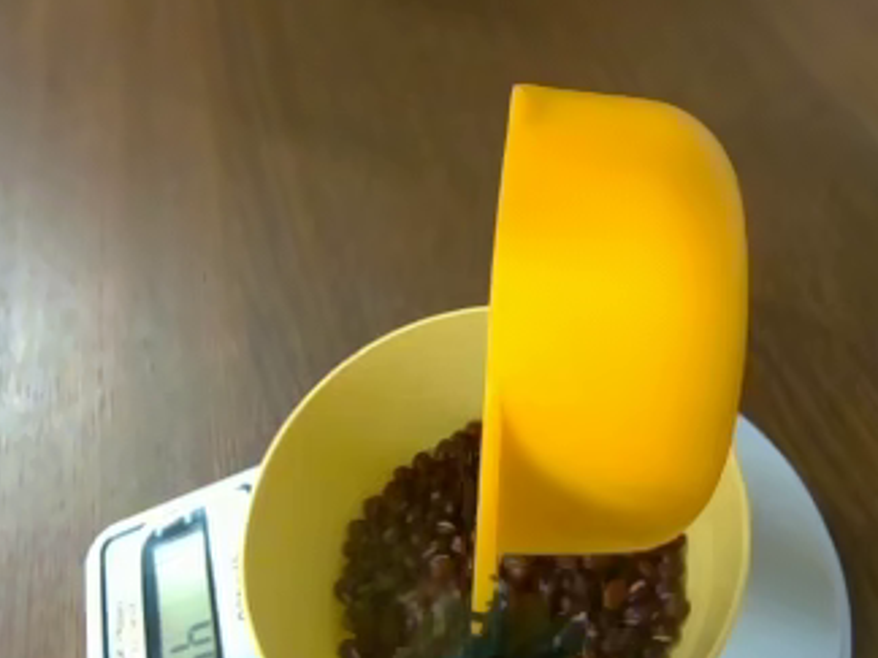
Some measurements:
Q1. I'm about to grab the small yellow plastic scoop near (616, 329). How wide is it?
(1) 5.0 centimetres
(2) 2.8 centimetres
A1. (2) 2.8 centimetres

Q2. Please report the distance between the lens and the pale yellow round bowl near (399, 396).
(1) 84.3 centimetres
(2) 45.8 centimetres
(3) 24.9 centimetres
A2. (3) 24.9 centimetres

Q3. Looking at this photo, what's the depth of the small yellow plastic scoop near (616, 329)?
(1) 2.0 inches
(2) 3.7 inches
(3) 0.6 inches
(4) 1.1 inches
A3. (2) 3.7 inches

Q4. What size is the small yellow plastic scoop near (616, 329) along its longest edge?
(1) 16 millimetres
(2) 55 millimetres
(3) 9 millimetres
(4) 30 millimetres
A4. (2) 55 millimetres

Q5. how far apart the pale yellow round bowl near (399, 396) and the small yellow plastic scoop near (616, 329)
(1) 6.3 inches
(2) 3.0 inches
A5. (1) 6.3 inches

